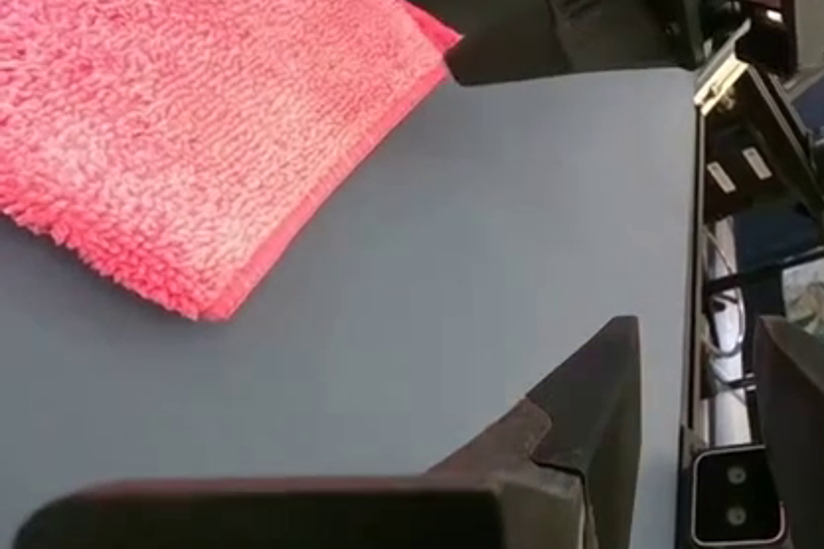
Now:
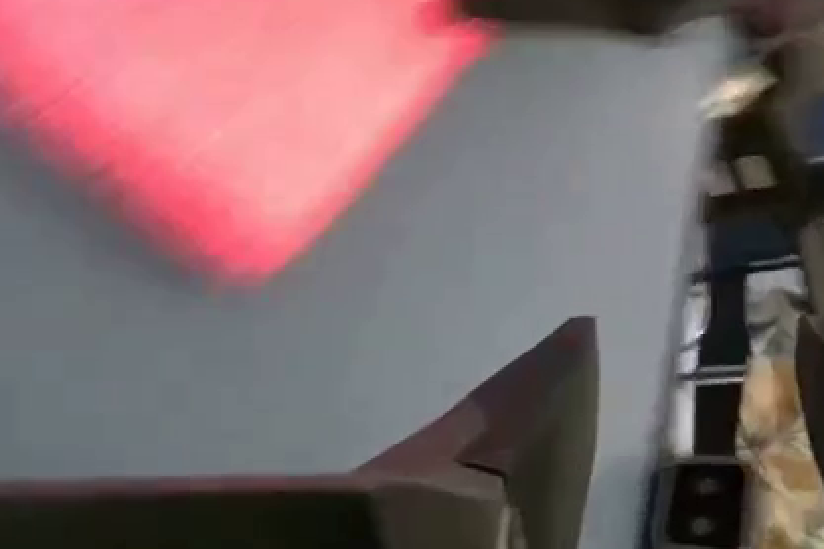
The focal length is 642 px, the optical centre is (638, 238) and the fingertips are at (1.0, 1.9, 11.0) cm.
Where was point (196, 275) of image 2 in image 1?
[169, 313]
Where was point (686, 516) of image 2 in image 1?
[721, 506]
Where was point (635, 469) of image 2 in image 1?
[672, 463]
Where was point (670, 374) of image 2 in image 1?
[691, 371]
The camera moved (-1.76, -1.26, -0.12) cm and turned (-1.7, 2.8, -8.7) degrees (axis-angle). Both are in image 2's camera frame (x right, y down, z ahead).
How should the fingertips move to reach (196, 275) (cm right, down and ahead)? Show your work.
Match in image 1: (169, 313)
Lens distortion: small
With the camera's turn undone = (169, 313) rotated by (1.7, -2.8, 8.7) degrees = (115, 220)
Disparity in x = 115 - 196 = -81 px
Pixels from centre = 115 - 638 = -523 px
Depth = (focal length * move right - pixels from centre * move ahead) / disparity = (642 * (-1.76) - (-523) * (-0.12)) / (-81) = (-1129.92 - 62.76) / (-81) = -1192.68 / (-81) = 14.7 cm
Right of the camera = (x - centre x) * depth / focal length = (196 - 638) * 14.7 / 642 = -10.1 cm
Down from the camera = (y - centre y) * depth / focal length = (275 - 238) * 14.7 / 642 = 0.8 cm
From the fingertips = (right, down, depth) - fingertips = (-10.1, 0.8, 14.7) - (1.0, 1.9, 11.0) = (-11.1, -1.1, 3.7) cm
Is that point where the fingertips would close? no
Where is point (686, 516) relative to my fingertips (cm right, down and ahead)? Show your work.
Match in image 1: (721, 506)
Lens distortion: small
With the camera's turn undone = (721, 506) rotated by (1.7, -2.8, 8.7) degrees = (649, 490)
Disparity in x = 649 - 686 = -37 px
Pixels from centre = 649 - 638 = 11 px
Depth = (focal length * move right - pixels from centre * move ahead) / disparity = (642 * (-1.76) - 11 * (-0.12)) / (-37) = (-1129.92 - (-1.32)) / (-37) = -1128.6 / (-37) = 30.5 cm
Right of the camera = (x - centre x) * depth / focal length = (686 - 638) * 30.5 / 642 = 2.3 cm
Down from the camera = (y - centre y) * depth / focal length = (516 - 238) * 30.5 / 642 = 13.2 cm
From the fingertips = (right, down, depth) - fingertips = (2.3, 13.2, 30.5) - (1.0, 1.9, 11.0) = (1.3, 11.3, 19.5) cm
Is that point where the fingertips would close? no
